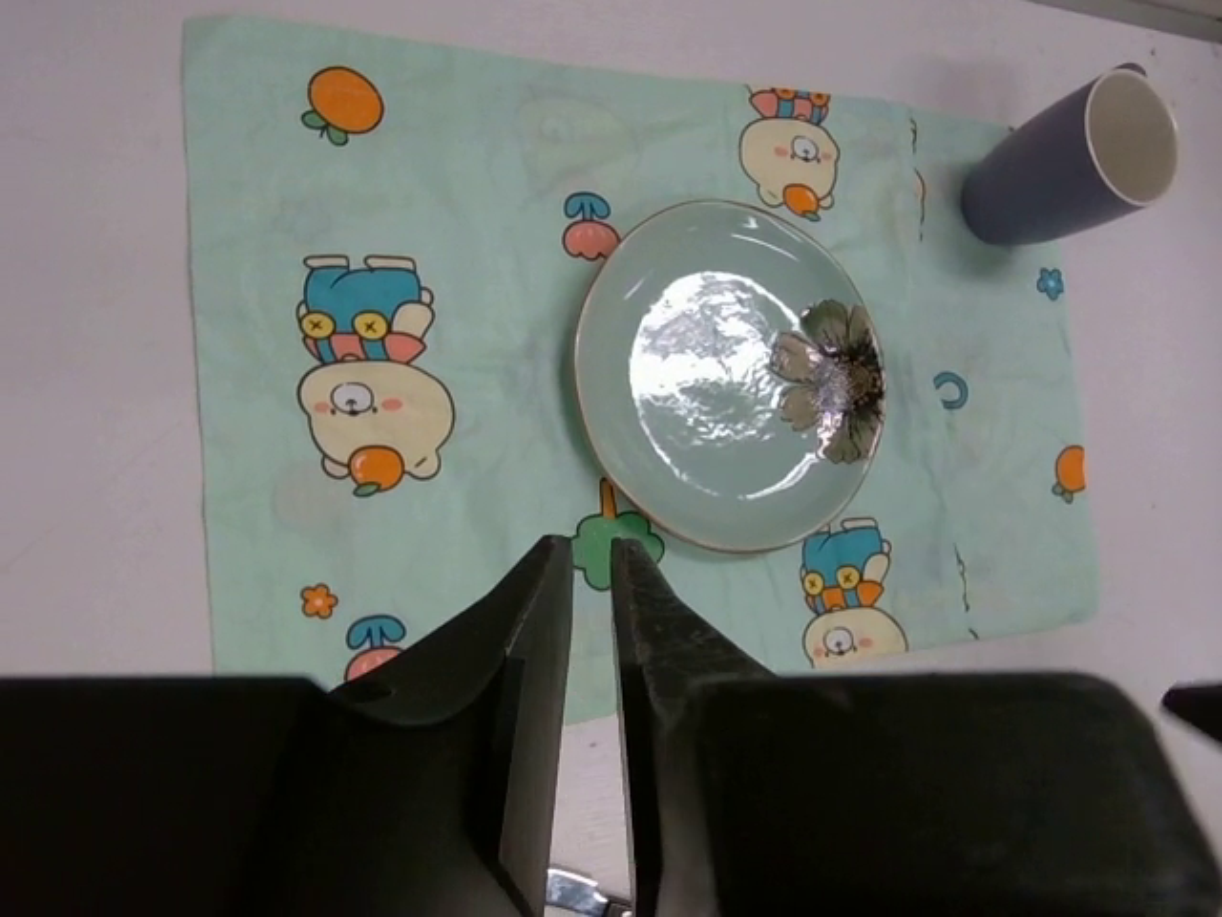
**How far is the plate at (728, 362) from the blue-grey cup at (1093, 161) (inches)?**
~9.2 in

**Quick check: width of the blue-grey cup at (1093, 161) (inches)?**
It measures about 3.0 in.

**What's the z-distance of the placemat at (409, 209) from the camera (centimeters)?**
About 38.1 cm.

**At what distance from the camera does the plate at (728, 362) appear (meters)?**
0.436 m.

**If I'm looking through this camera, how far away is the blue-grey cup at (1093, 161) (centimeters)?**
Its depth is about 41.9 cm.

